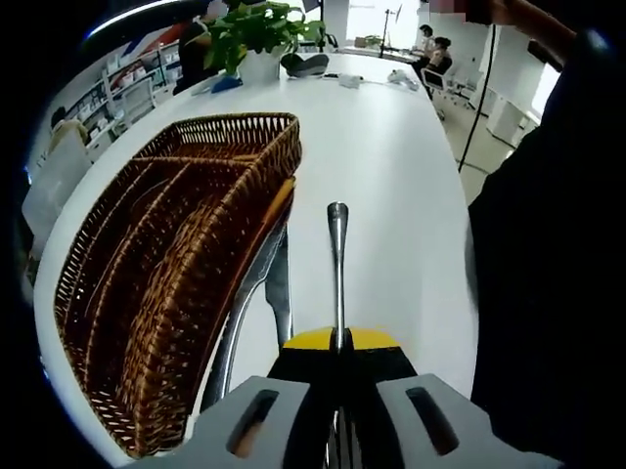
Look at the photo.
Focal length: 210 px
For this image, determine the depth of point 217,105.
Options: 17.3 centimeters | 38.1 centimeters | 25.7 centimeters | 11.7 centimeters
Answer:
38.1 centimeters
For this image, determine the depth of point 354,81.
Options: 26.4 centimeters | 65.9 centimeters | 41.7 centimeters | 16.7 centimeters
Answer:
41.7 centimeters
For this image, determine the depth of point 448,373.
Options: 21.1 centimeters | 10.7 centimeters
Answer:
10.7 centimeters
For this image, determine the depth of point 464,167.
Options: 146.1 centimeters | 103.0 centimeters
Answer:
146.1 centimeters
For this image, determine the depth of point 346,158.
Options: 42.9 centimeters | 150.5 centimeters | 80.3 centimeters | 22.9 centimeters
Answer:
22.9 centimeters
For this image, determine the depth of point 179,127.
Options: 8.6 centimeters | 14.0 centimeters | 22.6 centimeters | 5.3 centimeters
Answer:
22.6 centimeters
